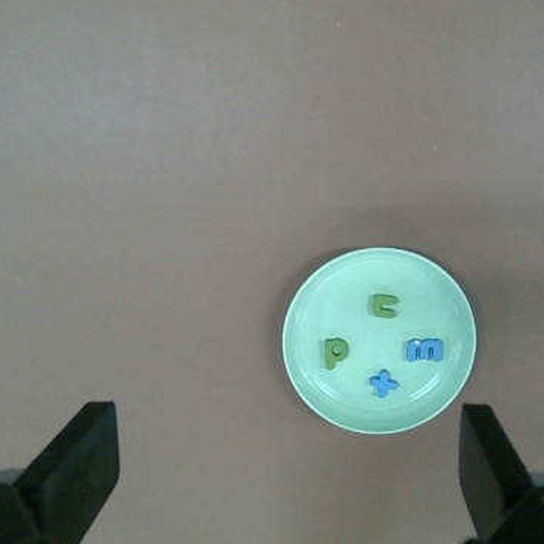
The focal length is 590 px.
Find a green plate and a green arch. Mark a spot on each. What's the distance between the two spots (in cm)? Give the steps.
Green plate: pixel (321, 302), depth: about 61.6 cm
Green arch: pixel (384, 306), depth: about 61.5 cm
Gap across the image: about 6.7 cm
Depth gap = 61.6 - 61.5 = 0.1 cm
Distance = sqrt(gap across the image^2 + depth gap^2) = sqrt(6.7^2 + 0.1^2) = 6.7 cm
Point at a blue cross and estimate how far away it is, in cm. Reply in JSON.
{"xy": [384, 380], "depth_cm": 62.1}
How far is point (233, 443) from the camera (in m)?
0.640
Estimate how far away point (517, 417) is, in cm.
64.4
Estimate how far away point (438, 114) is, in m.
0.604
